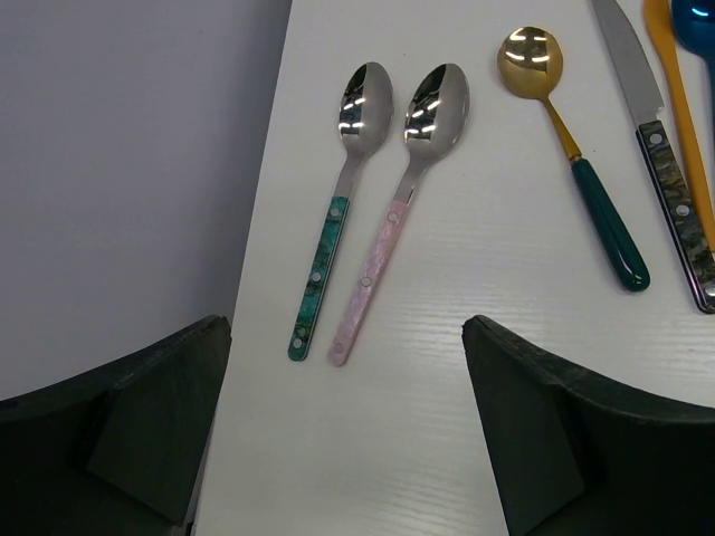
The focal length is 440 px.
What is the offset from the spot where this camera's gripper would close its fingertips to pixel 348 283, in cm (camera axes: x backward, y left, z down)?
(-14.8, 0.3, -1.0)

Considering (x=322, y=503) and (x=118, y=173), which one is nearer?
(x=322, y=503)

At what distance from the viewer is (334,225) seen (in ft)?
0.987

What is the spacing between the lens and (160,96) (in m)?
0.321

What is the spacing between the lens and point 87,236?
1.053ft

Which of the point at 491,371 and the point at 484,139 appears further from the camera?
the point at 484,139

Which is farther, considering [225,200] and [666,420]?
[225,200]

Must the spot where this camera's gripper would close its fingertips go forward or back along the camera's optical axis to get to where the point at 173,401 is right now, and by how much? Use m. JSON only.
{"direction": "back", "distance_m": 0.039}

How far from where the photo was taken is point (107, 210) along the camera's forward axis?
0.320m

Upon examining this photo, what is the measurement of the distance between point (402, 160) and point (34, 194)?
291 mm

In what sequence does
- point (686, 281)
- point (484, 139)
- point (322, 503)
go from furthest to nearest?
point (484, 139), point (322, 503), point (686, 281)

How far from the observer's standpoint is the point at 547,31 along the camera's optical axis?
11.76 inches

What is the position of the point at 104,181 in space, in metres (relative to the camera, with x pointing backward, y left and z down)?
(-0.323, 0.191, -0.069)

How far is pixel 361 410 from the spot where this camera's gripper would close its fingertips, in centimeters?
14.5

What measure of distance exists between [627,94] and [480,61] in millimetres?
98

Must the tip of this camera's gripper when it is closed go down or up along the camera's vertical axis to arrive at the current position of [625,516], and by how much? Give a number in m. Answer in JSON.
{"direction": "down", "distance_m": 0.020}

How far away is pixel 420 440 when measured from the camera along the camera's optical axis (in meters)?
0.261

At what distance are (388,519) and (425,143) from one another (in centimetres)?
23.5

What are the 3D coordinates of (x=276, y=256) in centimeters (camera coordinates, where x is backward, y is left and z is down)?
(-32.0, 6.2, -1.3)

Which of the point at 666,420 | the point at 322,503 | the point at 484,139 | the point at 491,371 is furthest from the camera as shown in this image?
the point at 484,139

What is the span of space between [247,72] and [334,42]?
0.249 feet

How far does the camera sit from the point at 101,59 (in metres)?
0.341

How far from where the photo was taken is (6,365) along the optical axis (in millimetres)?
320

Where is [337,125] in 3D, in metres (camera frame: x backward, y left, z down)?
(-0.331, 0.017, -0.113)

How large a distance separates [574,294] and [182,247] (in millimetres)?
265

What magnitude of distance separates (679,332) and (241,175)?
31.3cm

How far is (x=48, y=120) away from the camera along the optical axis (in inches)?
13.76
